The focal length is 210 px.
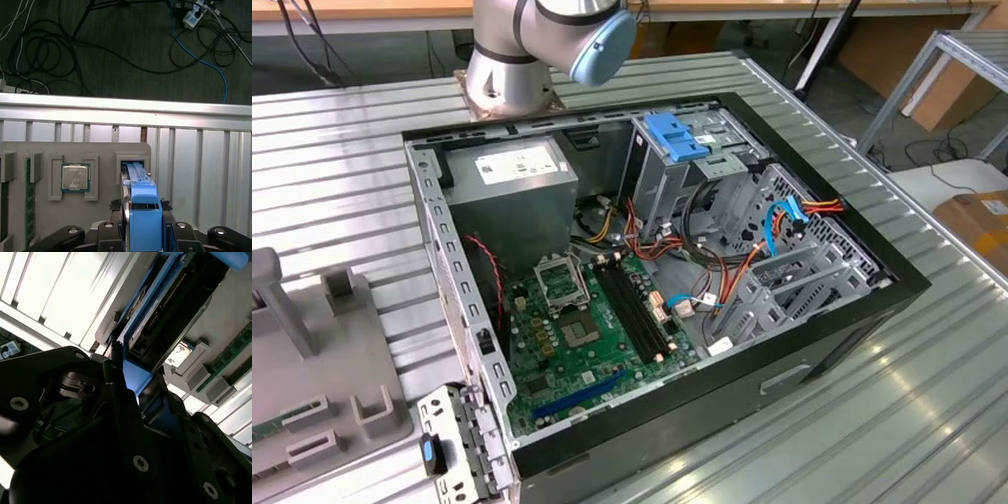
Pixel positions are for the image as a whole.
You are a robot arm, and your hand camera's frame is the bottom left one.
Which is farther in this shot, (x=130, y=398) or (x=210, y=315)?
(x=210, y=315)

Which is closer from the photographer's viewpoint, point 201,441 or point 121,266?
point 201,441

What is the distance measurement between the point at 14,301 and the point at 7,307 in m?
0.014

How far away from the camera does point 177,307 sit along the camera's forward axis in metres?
0.119

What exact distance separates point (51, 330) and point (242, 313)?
24.3 cm

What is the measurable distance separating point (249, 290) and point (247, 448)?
0.902 feet

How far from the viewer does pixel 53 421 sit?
40.09 inches

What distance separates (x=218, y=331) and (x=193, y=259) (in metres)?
0.174

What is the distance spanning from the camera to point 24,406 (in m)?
0.067

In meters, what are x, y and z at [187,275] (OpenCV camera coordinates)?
(0.033, -0.056, 0.115)

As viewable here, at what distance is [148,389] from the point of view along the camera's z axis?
13.8cm

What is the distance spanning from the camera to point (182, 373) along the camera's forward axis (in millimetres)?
290

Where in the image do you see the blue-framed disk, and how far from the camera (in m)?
[164,310], 0.122 m

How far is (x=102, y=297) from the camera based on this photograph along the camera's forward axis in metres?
0.255

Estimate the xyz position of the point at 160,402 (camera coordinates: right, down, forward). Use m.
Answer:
(0.020, 0.014, 0.123)

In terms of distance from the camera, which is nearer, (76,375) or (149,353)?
(76,375)

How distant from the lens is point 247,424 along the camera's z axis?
1.163 feet

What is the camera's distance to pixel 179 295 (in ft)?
0.387
